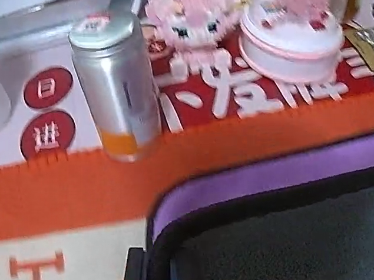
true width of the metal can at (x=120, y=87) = 49mm
